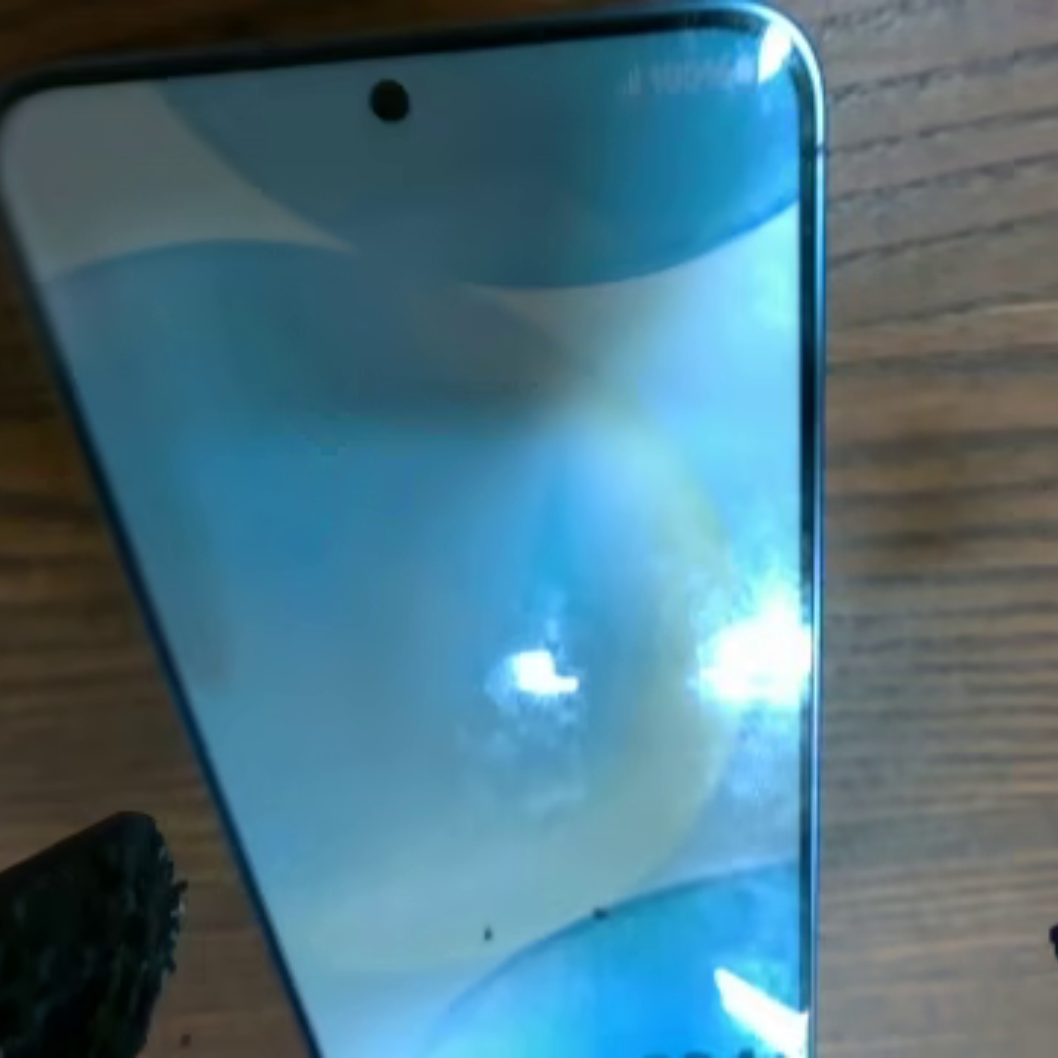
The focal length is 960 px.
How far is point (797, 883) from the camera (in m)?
0.129
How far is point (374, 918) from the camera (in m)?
0.129
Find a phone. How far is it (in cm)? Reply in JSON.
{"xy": [418, 263], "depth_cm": 8.8}
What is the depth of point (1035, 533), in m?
0.115
